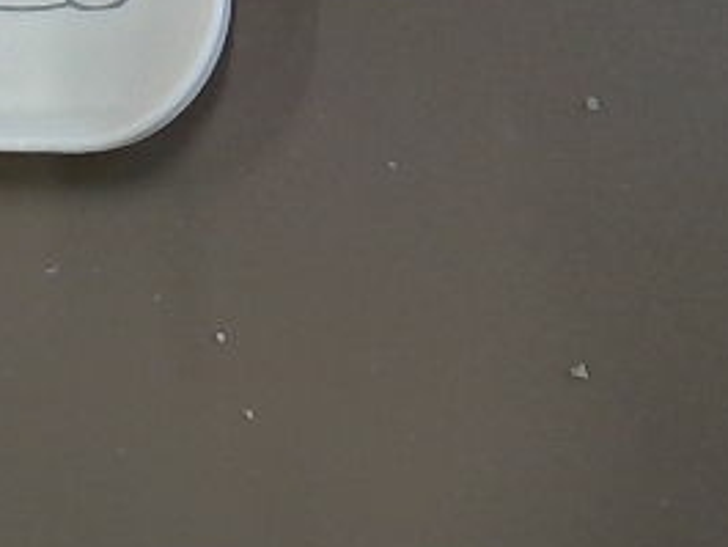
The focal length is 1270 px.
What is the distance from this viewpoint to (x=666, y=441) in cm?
26.0

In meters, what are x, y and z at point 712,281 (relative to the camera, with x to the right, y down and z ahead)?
(0.070, 0.001, 0.259)

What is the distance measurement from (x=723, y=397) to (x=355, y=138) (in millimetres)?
95

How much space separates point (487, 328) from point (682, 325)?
0.040m

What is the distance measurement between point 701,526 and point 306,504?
0.083 meters

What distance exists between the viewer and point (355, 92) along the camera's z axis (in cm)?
28.3

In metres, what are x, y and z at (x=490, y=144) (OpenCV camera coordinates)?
(0.027, -0.028, 0.274)

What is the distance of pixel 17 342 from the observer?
0.304 metres

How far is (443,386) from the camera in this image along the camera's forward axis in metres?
0.274

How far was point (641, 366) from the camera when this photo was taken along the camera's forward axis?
262 millimetres

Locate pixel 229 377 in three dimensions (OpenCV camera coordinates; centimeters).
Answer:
(-3.0, 2.3, 28.8)

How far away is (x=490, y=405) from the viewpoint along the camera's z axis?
27.1 centimetres

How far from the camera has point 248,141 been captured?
290mm

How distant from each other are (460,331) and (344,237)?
0.109 ft

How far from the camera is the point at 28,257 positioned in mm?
305

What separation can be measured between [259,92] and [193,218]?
3.3 cm

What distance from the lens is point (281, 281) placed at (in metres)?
0.286

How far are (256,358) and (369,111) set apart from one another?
0.061 meters

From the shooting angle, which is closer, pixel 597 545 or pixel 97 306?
pixel 597 545
